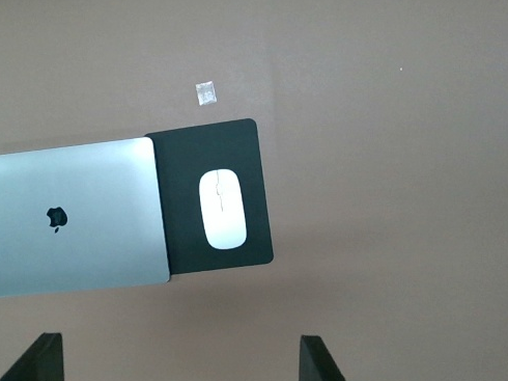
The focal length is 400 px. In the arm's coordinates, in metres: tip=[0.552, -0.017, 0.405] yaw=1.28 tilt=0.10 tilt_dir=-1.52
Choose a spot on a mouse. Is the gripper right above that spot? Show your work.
Mouse: at (221, 200)
Where the gripper would land: (227, 201)
Offset right in the picture ≈ -0.008 m
Offset up in the picture ≈ 0.001 m
Picture right, in the arm's axes = (cos(yaw), sin(yaw)) = (cos(1.28), sin(1.28)) = (0.287, 0.958)
Picture up, in the arm's axes = (-sin(yaw), cos(yaw)) = (-0.958, 0.287)
Move = offset right · picture right + offset up · picture up = -0.008 · (0.287, 0.958) + 0.001 · (-0.958, 0.287) = (-0.003, -0.007) m
New position = tip + move = (0.552, -0.017) + (-0.003, -0.007) = (0.549, -0.024) m
Length of the move = √((-0.003)² + (-0.007)²) = 0.008 m
Lined up (within 0.02 m)? 0.008 < 0.02, so yes
